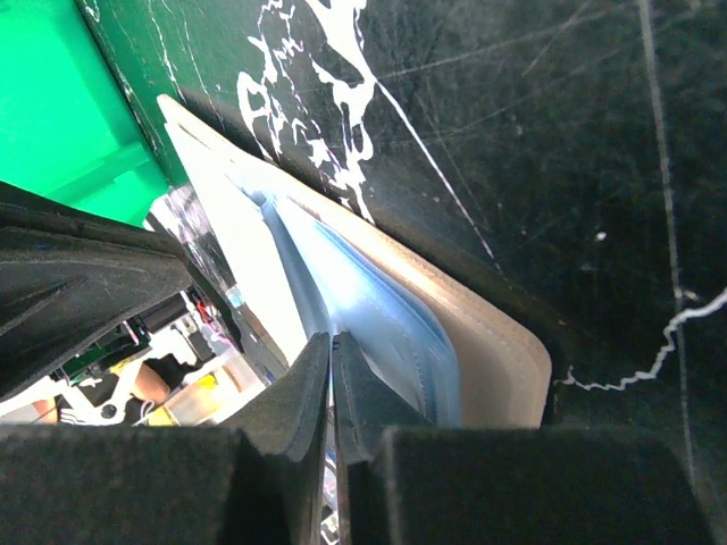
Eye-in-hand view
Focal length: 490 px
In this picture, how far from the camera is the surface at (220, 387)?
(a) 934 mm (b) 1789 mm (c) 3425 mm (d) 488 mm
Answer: (a) 934 mm
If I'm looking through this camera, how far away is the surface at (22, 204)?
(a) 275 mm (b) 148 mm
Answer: (b) 148 mm
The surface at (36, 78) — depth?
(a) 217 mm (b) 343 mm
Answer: (a) 217 mm
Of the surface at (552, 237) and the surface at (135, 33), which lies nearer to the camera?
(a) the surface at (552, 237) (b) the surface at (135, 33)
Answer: (a) the surface at (552, 237)
